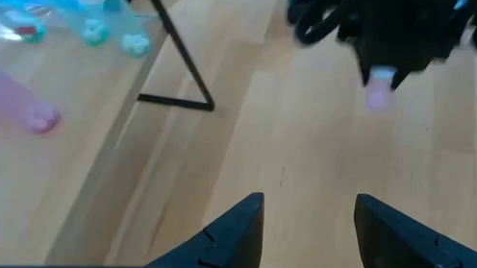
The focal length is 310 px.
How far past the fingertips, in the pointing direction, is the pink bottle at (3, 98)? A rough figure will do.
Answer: Approx. 104 mm
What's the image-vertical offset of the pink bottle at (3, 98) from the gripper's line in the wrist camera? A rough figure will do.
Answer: 22 mm up
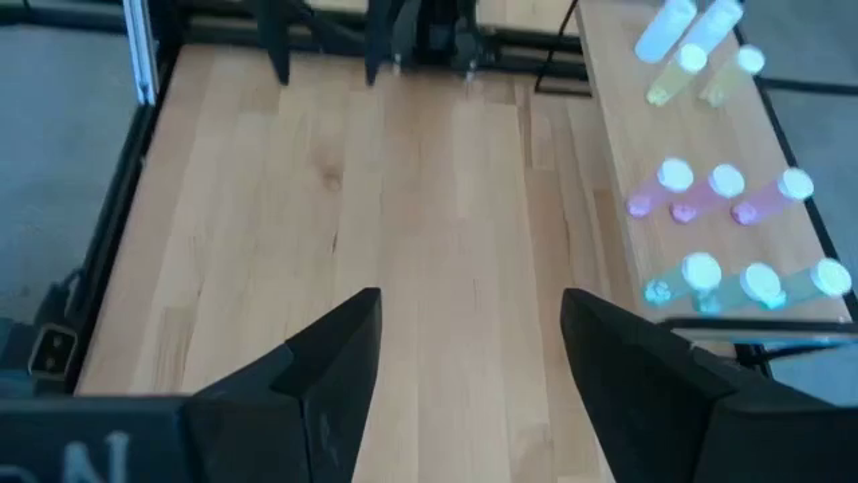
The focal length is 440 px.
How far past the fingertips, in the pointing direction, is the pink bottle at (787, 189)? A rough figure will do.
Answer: Approx. 257 mm
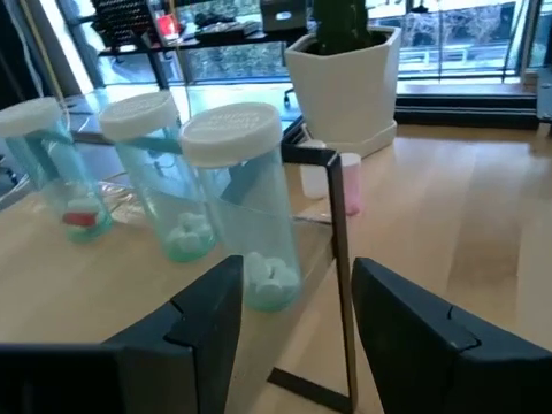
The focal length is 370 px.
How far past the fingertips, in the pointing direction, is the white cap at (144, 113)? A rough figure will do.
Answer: Approx. 28 mm
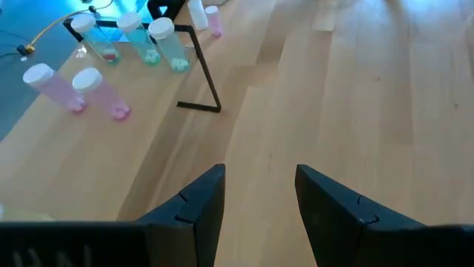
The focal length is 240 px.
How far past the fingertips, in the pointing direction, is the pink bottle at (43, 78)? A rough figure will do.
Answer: Approx. 155 mm
